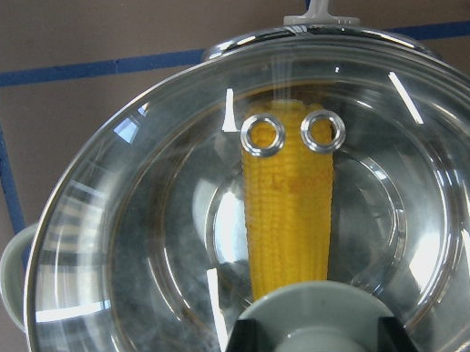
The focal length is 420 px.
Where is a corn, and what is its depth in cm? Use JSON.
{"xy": [287, 231], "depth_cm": 22.5}
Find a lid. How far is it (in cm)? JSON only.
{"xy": [429, 240], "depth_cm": 27.2}
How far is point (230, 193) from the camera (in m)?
0.278
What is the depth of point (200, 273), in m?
0.289
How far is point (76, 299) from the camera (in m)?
0.198
